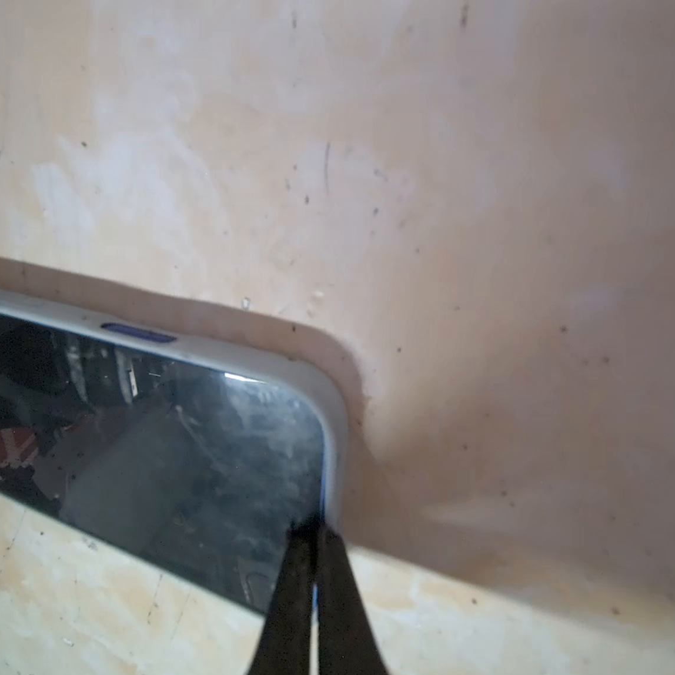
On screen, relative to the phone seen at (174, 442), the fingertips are lower.
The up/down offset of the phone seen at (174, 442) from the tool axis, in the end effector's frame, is 2.4 centimeters up.
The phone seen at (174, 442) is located 4.3 centimeters from the end effector's fingertips.
